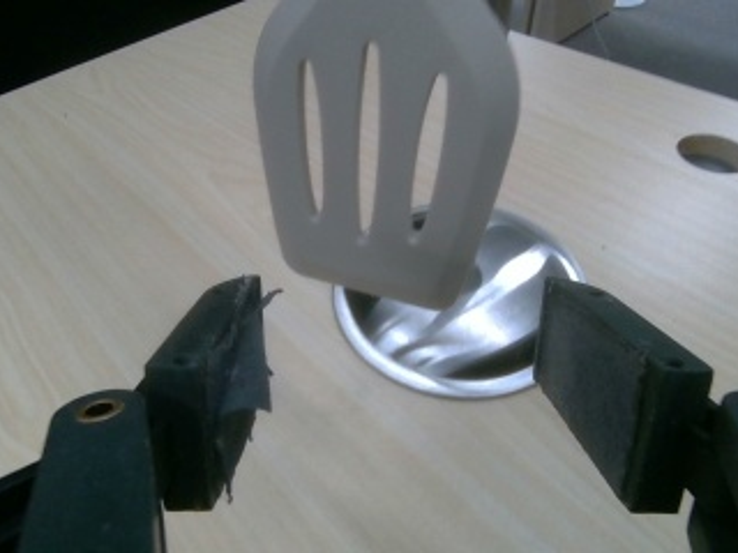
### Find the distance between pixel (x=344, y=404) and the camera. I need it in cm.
25.7

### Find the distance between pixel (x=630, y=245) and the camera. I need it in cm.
32.2

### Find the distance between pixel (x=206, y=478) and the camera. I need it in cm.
7.1

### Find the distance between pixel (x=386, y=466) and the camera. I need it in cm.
23.5

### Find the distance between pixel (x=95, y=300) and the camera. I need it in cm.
30.7

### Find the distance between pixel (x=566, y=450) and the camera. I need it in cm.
23.8

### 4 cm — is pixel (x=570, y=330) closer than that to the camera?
no

